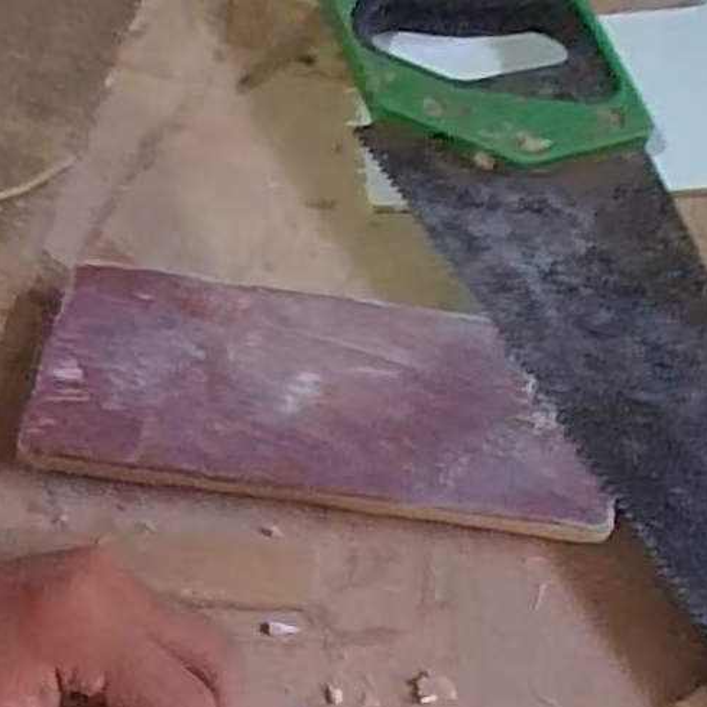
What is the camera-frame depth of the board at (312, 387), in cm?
36.6
